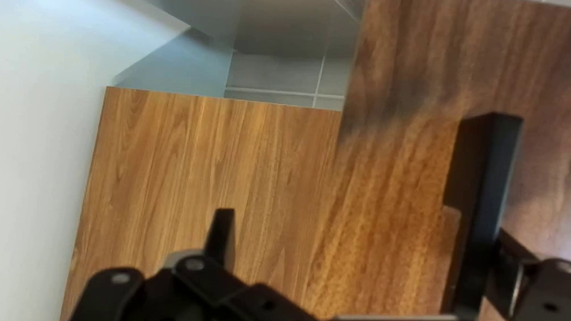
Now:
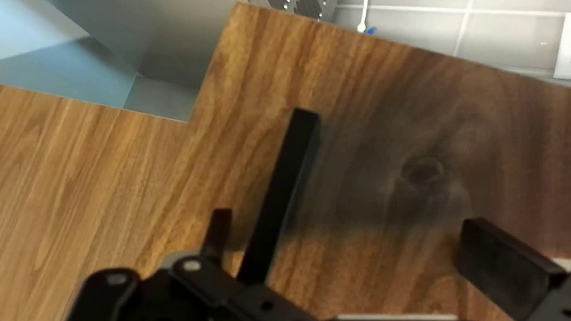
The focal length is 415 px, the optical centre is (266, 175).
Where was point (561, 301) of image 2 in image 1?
on the gripper
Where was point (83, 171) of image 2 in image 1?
[227, 154]
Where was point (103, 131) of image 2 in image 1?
[237, 120]
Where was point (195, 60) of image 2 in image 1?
[290, 35]
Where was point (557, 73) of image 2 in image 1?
out of view
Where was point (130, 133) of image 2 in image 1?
[259, 120]
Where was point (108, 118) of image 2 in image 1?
[239, 109]
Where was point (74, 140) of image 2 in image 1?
[215, 130]
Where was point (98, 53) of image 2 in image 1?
[201, 40]
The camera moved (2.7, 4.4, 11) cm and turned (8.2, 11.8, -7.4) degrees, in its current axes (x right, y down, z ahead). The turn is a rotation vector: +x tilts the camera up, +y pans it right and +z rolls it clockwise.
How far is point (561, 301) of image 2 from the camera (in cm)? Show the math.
Match in image 1: it moves with the camera, so can't triangulate
Estimated depth ≈ 9.3 cm
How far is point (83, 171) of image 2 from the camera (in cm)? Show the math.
Match in image 1: (227, 154)
Lens distortion: small
Without the rotation = (227, 154) rotated by (-8.2, -11.8, 7.4) degrees = (137, 203)
Parallax in x = 137 - 83 = 54 px
Pixels from centre = 137 - 266 = -129 px
Depth = (focal length * move right - pixels from centre * move ahead) / parallax = (415 * 2.7 - (-129) * 11) / 54 = (1120.5 - (-1419)) / 54 = 2539.5 / 54 = 47.0 cm
